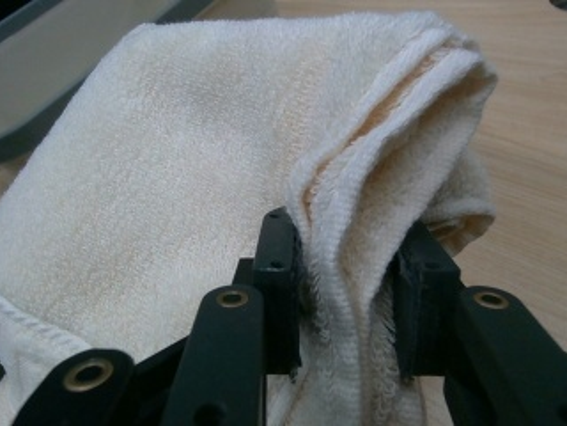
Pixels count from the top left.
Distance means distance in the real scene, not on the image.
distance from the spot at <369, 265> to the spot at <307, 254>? 1.3 cm.
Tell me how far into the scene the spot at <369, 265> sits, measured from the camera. 7.6 cm.
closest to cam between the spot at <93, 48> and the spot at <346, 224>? The spot at <346, 224>.
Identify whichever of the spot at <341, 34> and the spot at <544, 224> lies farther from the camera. The spot at <544, 224>.
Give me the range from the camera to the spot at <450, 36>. 7.5 cm.
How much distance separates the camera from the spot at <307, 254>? 8.2 cm.
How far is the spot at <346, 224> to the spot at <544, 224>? 15.9 cm.
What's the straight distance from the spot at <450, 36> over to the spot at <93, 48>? 41.8 cm.
